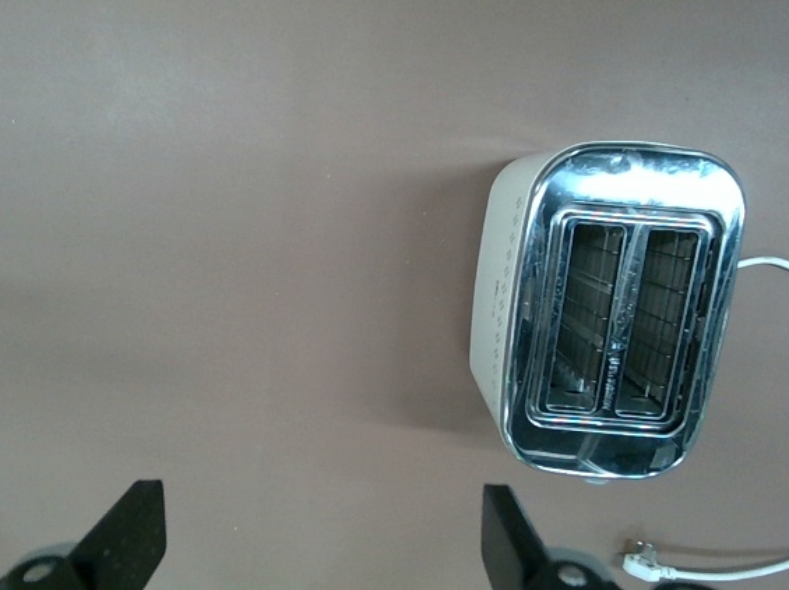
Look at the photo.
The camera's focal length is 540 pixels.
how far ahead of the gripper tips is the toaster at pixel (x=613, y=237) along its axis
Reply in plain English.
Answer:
Roughly 235 millimetres.
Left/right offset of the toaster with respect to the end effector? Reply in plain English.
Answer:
Should be 194 millimetres to the right.
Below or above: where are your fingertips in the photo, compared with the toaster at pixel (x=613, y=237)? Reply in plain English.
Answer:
In the photo, the fingertips are below the toaster at pixel (x=613, y=237).
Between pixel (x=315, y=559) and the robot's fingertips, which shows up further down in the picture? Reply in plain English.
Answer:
In the picture, pixel (x=315, y=559) appears further down.
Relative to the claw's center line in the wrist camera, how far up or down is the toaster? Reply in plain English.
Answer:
You need 78 millimetres up.
